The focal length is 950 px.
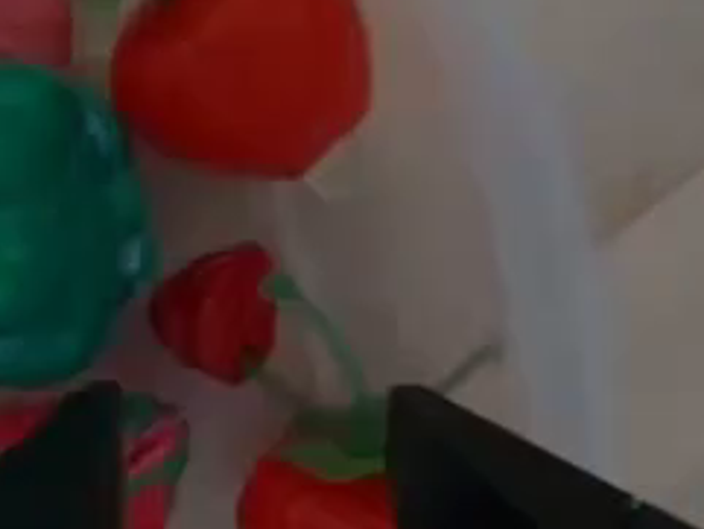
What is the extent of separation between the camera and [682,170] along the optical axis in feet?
0.60

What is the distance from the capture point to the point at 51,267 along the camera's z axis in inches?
4.68

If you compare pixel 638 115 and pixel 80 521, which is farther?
pixel 638 115

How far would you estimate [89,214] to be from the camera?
0.400ft

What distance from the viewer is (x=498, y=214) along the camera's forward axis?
0.591 feet

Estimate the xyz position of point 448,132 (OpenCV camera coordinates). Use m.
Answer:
(0.016, -0.024, 0.177)

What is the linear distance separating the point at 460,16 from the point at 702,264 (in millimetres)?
63

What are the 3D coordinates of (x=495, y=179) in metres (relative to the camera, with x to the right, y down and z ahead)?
(0.025, -0.015, 0.179)

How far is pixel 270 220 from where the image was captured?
0.570ft

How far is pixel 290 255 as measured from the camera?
0.17 m

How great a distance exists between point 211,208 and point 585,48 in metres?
0.07

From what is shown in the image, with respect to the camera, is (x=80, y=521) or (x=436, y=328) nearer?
(x=80, y=521)

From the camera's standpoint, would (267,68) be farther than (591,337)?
No

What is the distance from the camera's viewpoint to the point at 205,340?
0.15 meters

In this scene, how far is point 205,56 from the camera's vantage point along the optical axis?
0.406 feet

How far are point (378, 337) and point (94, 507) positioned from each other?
0.10 m

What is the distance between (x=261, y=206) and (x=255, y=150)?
0.04 metres

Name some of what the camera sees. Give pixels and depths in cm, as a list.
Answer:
- tupperware (536, 293): 18.3 cm
